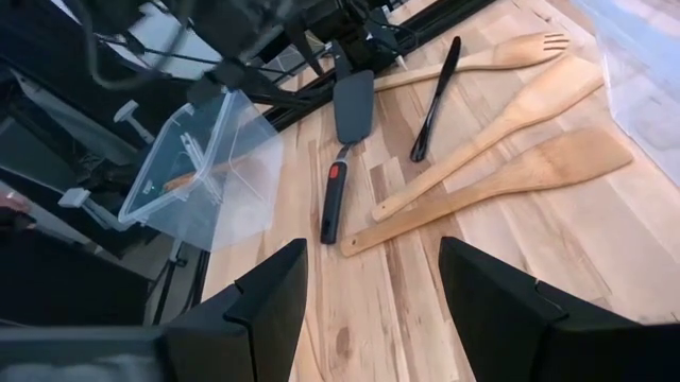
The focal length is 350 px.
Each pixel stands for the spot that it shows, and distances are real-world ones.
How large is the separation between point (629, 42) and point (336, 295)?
1.113ft

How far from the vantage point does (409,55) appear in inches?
23.46

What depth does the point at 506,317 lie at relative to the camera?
7.0 cm

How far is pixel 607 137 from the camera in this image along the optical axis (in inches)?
12.71

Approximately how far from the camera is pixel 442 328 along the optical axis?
12.30 inches

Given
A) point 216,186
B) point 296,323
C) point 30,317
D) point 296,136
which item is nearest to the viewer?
point 296,323

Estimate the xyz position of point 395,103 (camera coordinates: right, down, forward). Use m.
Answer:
(0.079, -0.138, 0.544)

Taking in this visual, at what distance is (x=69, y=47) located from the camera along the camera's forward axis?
8.537ft

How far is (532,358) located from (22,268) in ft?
8.266

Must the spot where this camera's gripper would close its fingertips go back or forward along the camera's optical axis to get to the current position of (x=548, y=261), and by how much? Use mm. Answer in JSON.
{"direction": "forward", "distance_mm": 184}

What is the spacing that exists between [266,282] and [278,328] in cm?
1.0

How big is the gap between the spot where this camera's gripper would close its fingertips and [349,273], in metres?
0.308

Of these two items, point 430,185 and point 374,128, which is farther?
point 374,128

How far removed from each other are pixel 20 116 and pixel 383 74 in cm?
70.8

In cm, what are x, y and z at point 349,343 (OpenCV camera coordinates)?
(0.3, 15.9, 35.6)

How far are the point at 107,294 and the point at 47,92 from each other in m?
1.411

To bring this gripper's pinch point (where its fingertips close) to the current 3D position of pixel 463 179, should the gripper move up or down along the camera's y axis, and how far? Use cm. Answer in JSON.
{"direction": "up", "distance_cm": 3.1}

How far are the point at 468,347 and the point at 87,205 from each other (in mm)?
2148

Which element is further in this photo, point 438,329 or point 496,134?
point 496,134

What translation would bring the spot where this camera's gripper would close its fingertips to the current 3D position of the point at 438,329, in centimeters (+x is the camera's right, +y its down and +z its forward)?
(7.5, 10.9, 20.6)

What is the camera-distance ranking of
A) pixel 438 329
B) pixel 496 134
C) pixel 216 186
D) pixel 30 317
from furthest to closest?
pixel 30 317
pixel 216 186
pixel 496 134
pixel 438 329

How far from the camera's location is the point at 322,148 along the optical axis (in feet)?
1.920

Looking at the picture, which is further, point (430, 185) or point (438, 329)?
point (430, 185)

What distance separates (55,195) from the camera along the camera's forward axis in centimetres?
191.4

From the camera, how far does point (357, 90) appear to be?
22.22 inches

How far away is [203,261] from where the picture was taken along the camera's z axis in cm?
59.0

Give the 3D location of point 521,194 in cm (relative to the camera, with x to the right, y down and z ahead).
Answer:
(17.5, 0.4, 34.1)
